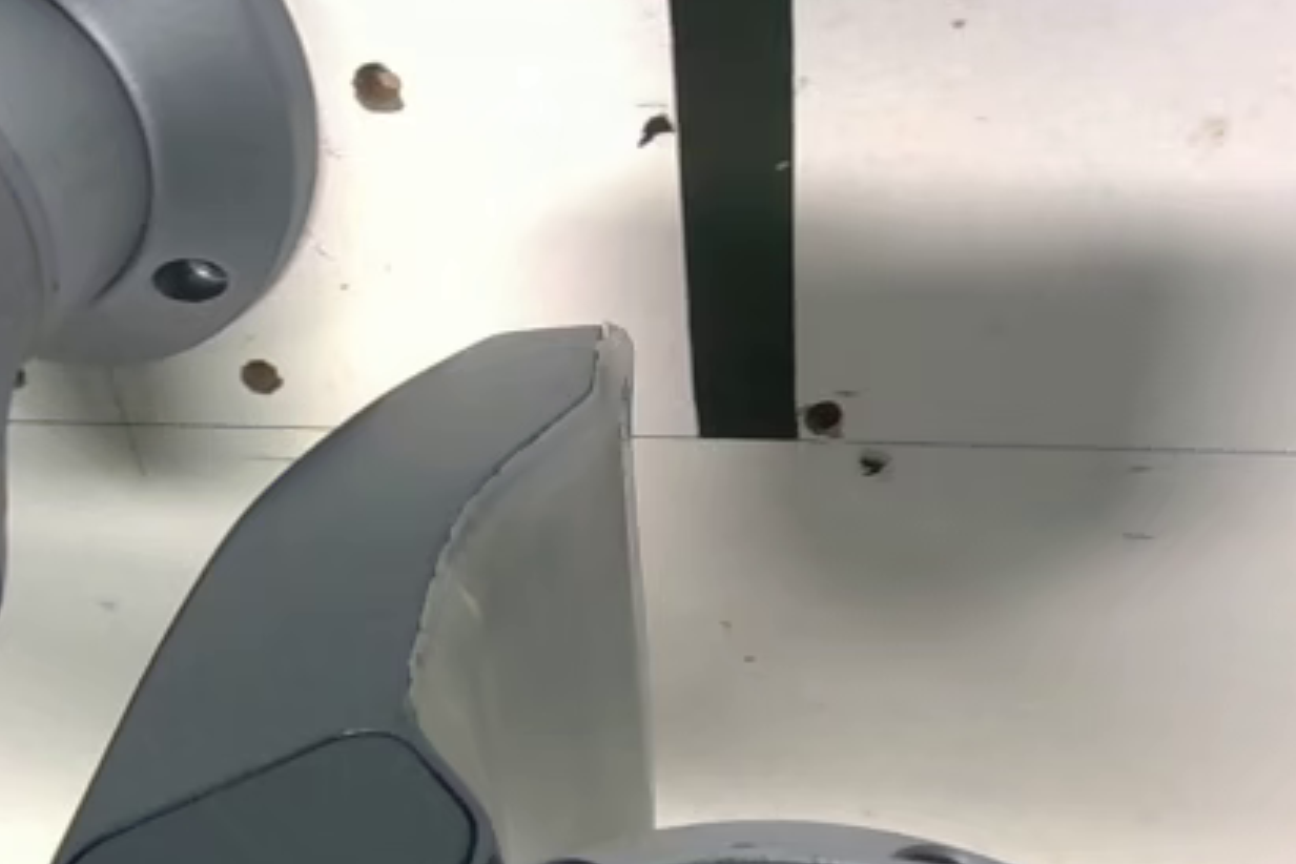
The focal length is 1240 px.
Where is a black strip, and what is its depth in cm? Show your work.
Pixel: (742, 74)
Edge pixels: (676, 70), (793, 63)
Apparent size = √((793 − 676)² + (70 − 63)²) = 117 px
Real size ≈ 1.9 cm
Distance = focal length × real size / apparent size = 1240 × 1.9 / 117 = 20.1 cm
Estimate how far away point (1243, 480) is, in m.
0.235
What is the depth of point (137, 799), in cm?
7.4
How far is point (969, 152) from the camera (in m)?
0.207
